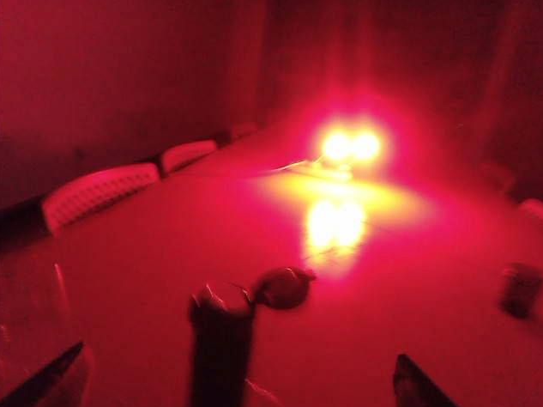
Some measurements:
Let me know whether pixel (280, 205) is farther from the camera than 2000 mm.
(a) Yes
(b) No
(b) No
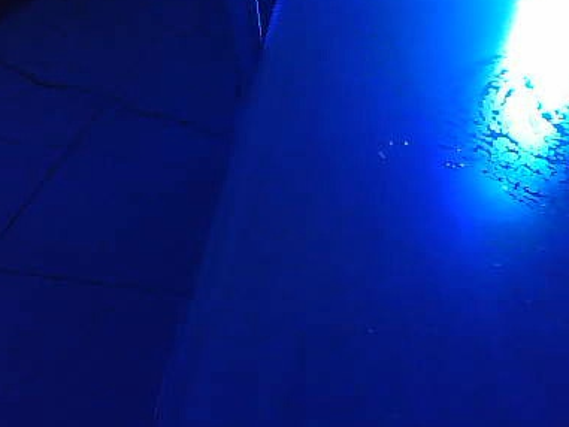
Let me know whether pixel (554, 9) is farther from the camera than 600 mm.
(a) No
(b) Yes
(b) Yes
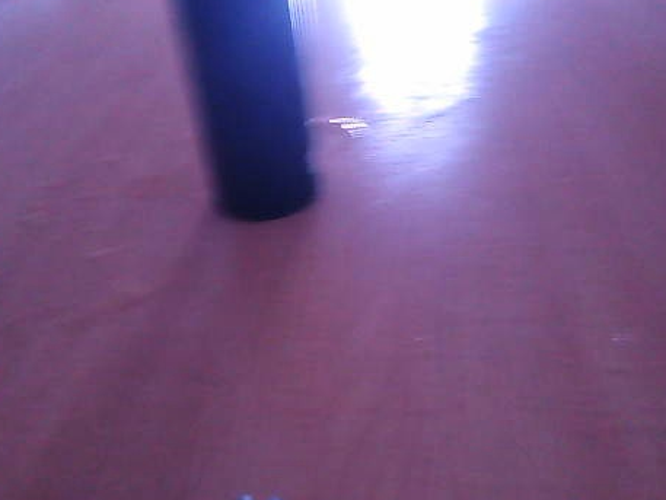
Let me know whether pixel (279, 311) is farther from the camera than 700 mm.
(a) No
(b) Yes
(a) No
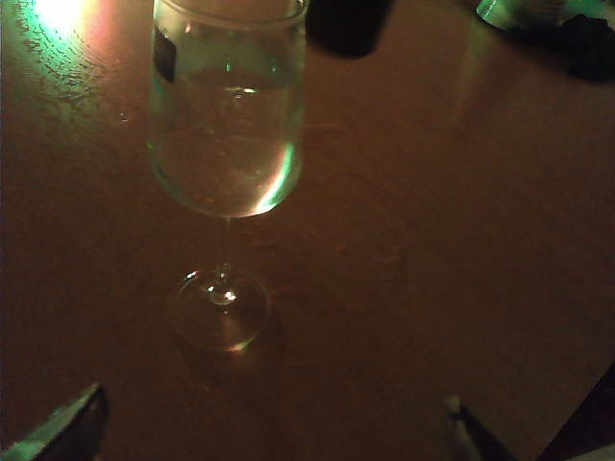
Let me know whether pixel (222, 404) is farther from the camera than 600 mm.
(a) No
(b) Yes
(a) No
